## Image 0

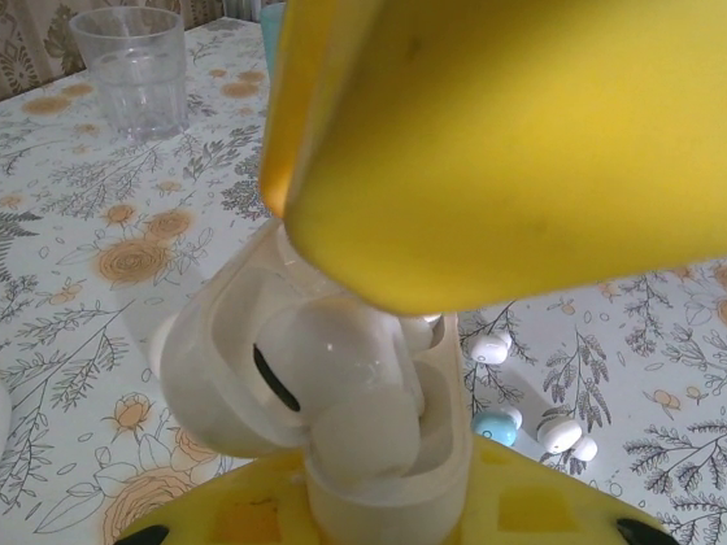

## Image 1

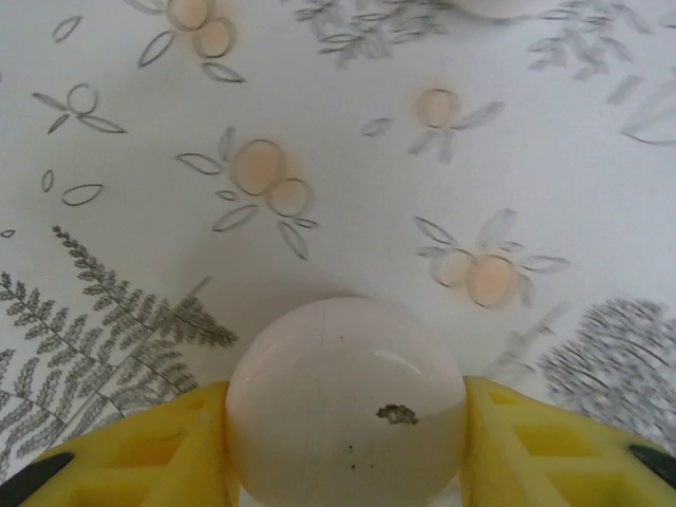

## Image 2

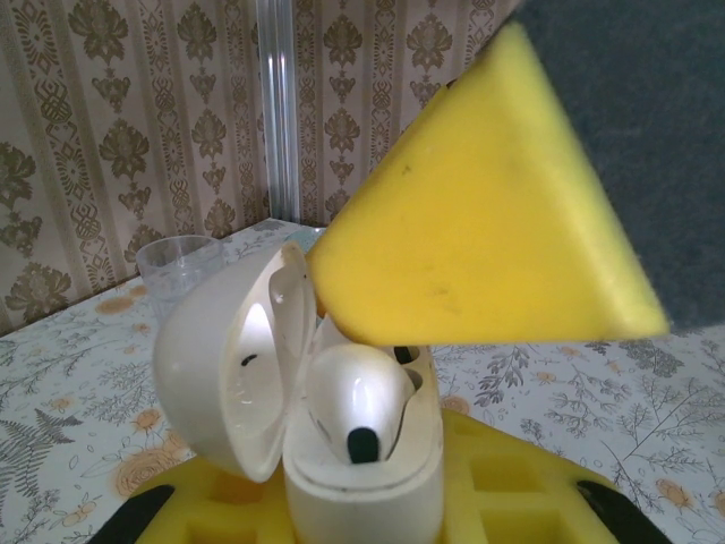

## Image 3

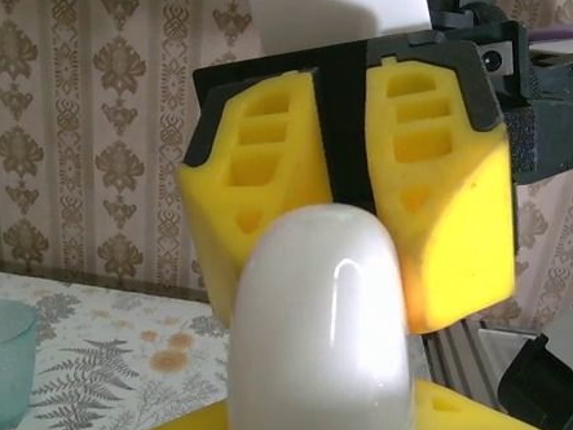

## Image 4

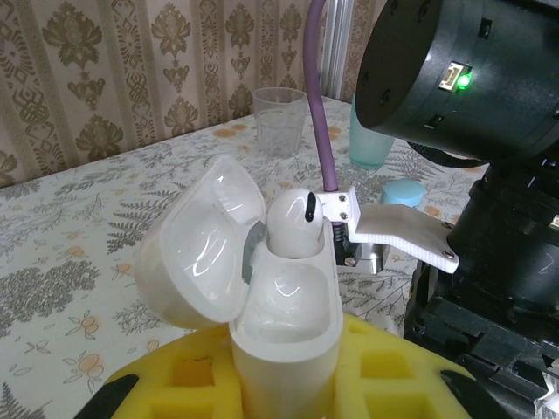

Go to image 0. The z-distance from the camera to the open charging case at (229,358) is 5.6 centimetres.
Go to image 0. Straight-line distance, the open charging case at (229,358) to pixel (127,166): 41.3 centimetres.
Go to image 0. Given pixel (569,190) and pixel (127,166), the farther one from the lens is pixel (127,166).
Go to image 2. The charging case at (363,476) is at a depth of 4.9 centimetres.
